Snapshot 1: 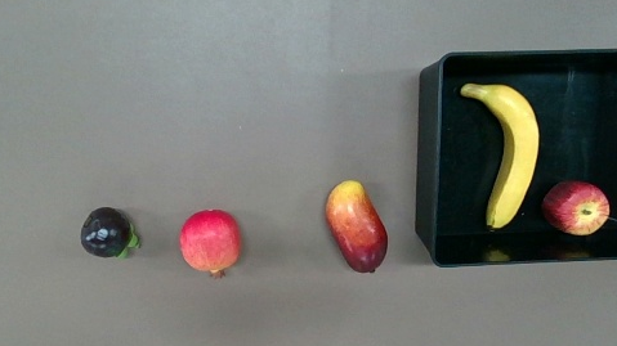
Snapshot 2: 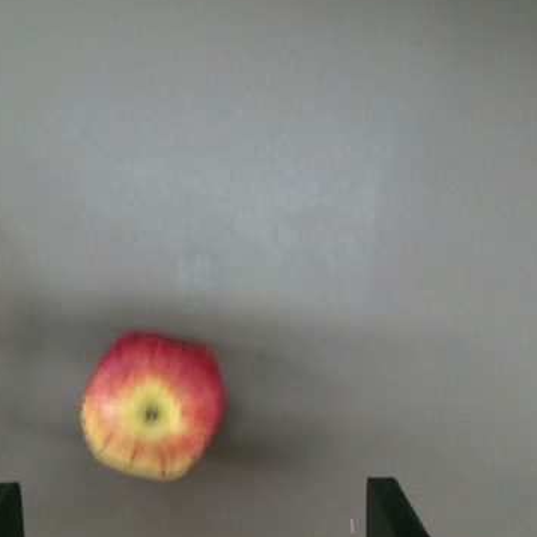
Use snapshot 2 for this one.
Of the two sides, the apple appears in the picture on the left.
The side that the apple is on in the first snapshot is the right.
